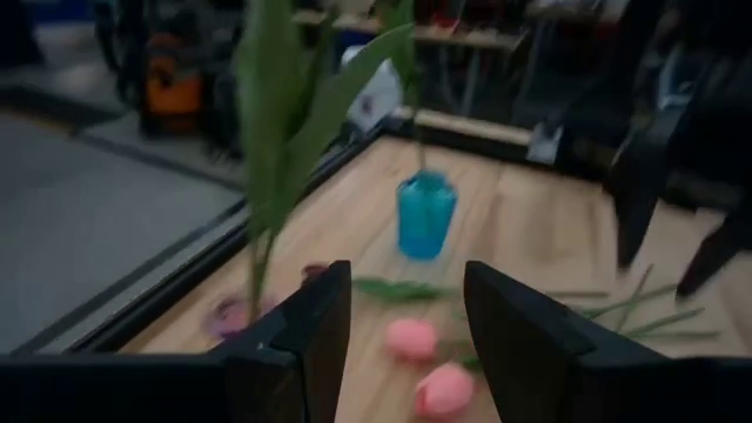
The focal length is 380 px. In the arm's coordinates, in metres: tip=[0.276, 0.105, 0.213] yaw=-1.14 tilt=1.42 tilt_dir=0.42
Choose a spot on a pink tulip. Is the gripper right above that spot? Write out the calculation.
Pink tulip: pixel (411, 333)
Spot straight below the gripper: below the image
Error right in the image: about 0.030 m
Error up in the image: about 0.159 m
Image right, in the arm's axes = (cos(yaw), sin(yaw)) = (cos(-1.14), sin(-1.14)) = (0.418, -0.909)
Image up, in the arm's axes = (-sin(yaw), cos(yaw)) = (0.909, 0.418)
Move = error right * image right + error up * image up = 0.030 * (0.418, -0.909) + 0.159 * (0.909, 0.418) = (0.157, 0.039) m
Goal = tip + move = (0.276, 0.105) + (0.157, 0.039) = (0.433, 0.144) m
Distance to move = sqrt(0.157^2 + 0.039^2) = 0.162 m
Lined up (within 0.02 m)? 0.162 >= 0.02, so no
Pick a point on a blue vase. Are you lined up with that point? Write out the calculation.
Blue vase: pixel (427, 194)
Spot straight below the gripper: below the image
Error right in the image: about 0.049 m
Error up in the image: about 0.296 m
Image right, in the arm's axes = (cos(yaw), sin(yaw)) = (cos(-1.14), sin(-1.14)) = (0.418, -0.909)
Image up, in the arm's axes = (-sin(yaw), cos(yaw)) = (0.909, 0.418)
Move = error right * image right + error up * image up = 0.049 * (0.418, -0.909) + 0.296 * (0.909, 0.418) = (0.290, 0.079) m
Goal = tip + move = (0.276, 0.105) + (0.290, 0.079) = (0.566, 0.184) m
Distance to move = sqrt(0.290^2 + 0.079^2) = 0.301 m
Lined up (within 0.02 m)? 0.301 >= 0.02, so no
